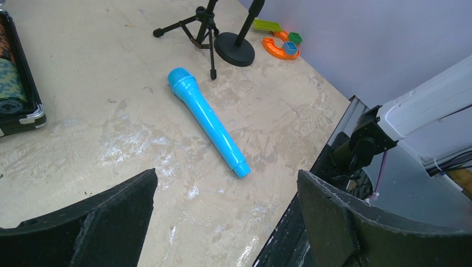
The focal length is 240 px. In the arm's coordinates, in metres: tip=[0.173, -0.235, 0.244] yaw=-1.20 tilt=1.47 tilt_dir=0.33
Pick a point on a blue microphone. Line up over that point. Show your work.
Blue microphone: at (182, 82)
Where the gripper would land: (165, 246)
Offset right in the image ≈ -0.023 m (measured parallel to the ground, though from here the point appears right of the landing spot)
Offset up in the image ≈ 0.262 m
Image right, in the arm's axes = (cos(yaw), sin(yaw)) = (cos(-1.20), sin(-1.20)) = (0.362, -0.932)
Image up, in the arm's axes = (-sin(yaw), cos(yaw)) = (0.932, 0.362)
Move = offset right × image right + offset up × image up = -0.023 × (0.362, -0.932) + 0.262 × (0.932, 0.362) = (0.236, 0.116) m
Target = tip + move = (0.173, -0.235) + (0.236, 0.116) = (0.409, -0.119) m
Distance to move = √(0.236² + 0.116²) = 0.263 m
Lined up already (within 0.02 m)? 0.263 ≥ 0.02, so no
